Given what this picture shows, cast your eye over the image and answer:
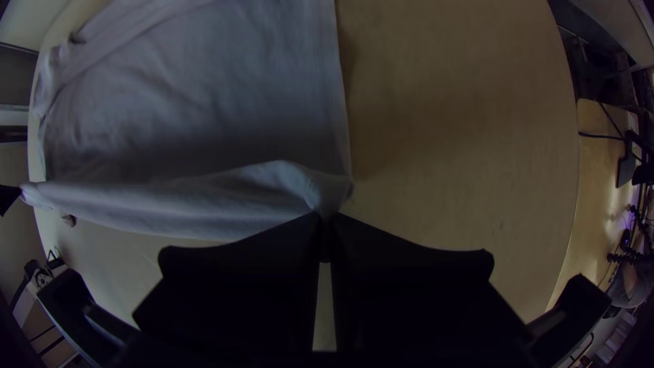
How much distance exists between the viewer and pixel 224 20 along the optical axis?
171 mm

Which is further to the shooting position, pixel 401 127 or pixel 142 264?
pixel 142 264

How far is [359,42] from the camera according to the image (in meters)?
0.17

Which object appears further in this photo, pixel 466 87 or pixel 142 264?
pixel 142 264

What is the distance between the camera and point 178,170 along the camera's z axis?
0.18m

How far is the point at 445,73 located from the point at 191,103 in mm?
215

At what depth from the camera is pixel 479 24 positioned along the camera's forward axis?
0.16 m

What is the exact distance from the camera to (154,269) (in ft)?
0.62

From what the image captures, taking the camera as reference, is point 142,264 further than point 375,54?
Yes

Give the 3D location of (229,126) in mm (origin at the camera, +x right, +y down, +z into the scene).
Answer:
(-77, -23, 176)

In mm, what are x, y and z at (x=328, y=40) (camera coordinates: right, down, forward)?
(2, -89, 167)

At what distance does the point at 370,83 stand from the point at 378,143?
0.150ft

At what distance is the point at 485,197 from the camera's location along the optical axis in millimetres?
167

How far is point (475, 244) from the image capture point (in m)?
0.17

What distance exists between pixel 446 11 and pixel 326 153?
0.17 m

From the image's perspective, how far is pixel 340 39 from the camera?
0.552ft

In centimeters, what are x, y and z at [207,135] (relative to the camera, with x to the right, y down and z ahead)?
(-9.8, -1.6, 17.7)

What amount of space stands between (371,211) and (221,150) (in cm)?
12.9

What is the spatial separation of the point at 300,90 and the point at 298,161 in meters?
0.05

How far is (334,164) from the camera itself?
0.566 feet

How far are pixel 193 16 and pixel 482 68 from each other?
0.27m
